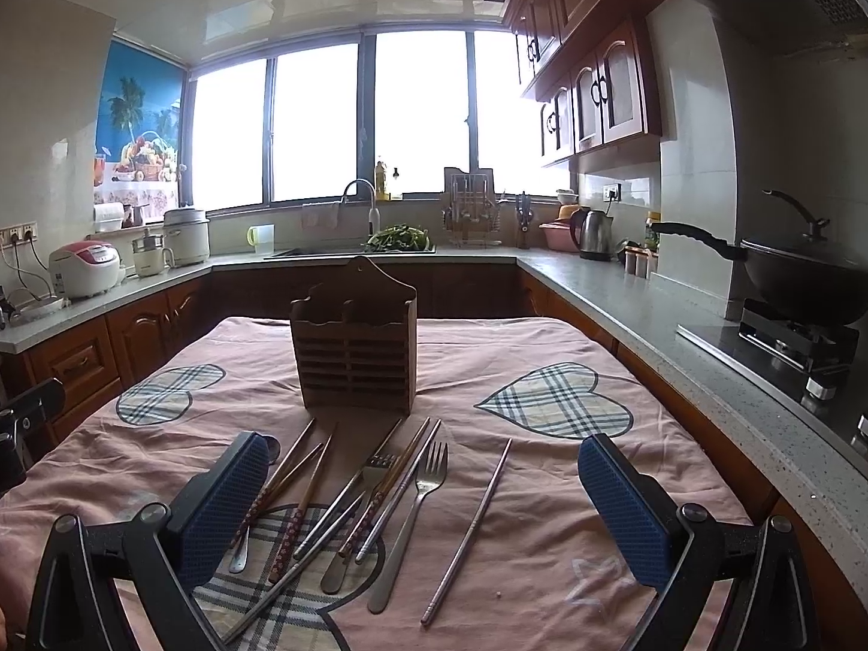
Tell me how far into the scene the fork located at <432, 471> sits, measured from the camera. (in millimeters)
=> Roughly 333mm.
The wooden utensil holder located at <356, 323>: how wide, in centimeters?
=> I'd estimate 15.0cm.
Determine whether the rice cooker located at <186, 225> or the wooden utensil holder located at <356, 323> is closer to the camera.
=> I'd say the wooden utensil holder.
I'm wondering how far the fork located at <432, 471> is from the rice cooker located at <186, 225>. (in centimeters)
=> I'd say 183.0cm.
